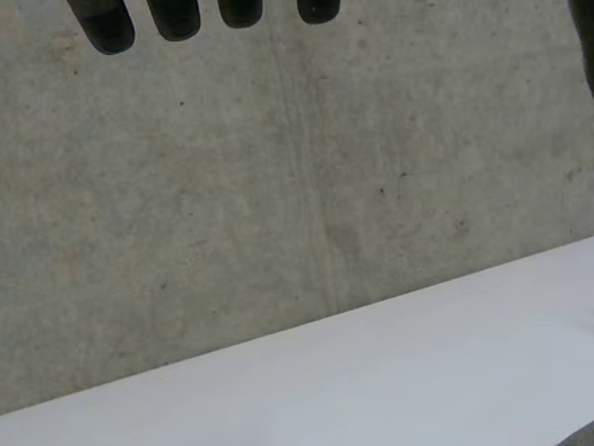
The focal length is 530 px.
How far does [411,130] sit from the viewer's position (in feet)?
2.361

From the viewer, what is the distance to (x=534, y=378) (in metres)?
0.482

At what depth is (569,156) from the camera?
781mm

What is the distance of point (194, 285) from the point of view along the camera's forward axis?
2.257 feet

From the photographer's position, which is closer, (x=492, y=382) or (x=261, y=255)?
(x=492, y=382)

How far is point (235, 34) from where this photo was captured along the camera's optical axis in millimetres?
652

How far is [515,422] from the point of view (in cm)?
42.8

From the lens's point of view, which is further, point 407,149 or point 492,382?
point 407,149

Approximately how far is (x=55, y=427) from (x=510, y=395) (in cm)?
46.5

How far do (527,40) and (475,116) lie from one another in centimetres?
14.1

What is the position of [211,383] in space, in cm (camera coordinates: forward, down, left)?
(61.4, 18.0, 9.5)

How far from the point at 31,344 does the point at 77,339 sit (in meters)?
0.050

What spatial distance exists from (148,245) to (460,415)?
412 mm

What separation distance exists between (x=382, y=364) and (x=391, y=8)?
459 mm

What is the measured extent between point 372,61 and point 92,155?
1.228 ft

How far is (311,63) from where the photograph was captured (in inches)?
26.66

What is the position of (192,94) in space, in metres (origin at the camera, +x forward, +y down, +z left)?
(0.652, -0.159, 0.127)

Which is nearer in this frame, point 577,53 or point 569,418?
point 569,418

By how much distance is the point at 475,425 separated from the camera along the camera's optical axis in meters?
0.437

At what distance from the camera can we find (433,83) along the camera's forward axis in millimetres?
716

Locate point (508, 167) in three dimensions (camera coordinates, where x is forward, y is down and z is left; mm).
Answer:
(761, -83, -316)
